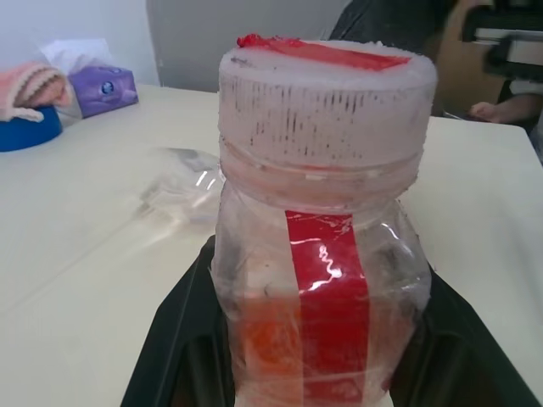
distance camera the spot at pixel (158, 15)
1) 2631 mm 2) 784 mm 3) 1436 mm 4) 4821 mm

2

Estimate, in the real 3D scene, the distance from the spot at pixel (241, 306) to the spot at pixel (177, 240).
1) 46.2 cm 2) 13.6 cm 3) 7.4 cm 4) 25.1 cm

4

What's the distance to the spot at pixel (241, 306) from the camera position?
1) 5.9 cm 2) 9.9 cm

1

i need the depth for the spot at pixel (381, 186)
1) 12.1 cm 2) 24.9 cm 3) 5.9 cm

3

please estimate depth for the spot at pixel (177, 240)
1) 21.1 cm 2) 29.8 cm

2

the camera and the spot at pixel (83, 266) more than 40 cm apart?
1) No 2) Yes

1

